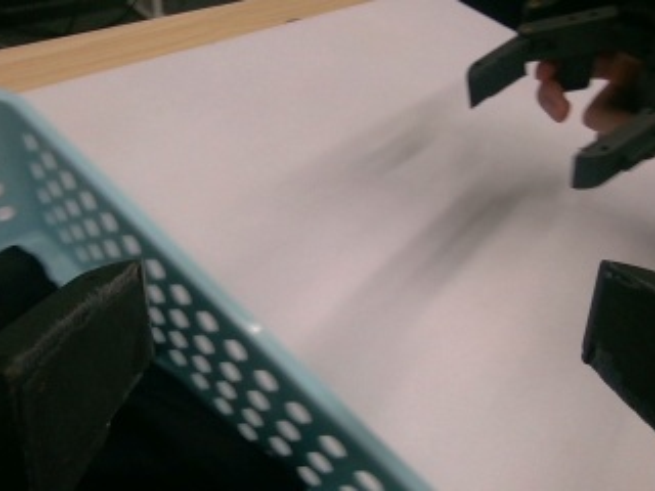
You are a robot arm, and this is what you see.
[request] How much more depth does the bare table seen at 324,205 have than the spot at pixel 13,264? In mm, please. Format: JSON
[reply] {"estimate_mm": 135}
[request] distance camera the spot at pixel 553,281
In mm, please. Format: JSON
[reply] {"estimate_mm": 313}
[request] How far into the scene is the basket seen at 232,338, counting from the camera? In mm, please. Format: JSON
[reply] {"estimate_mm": 154}
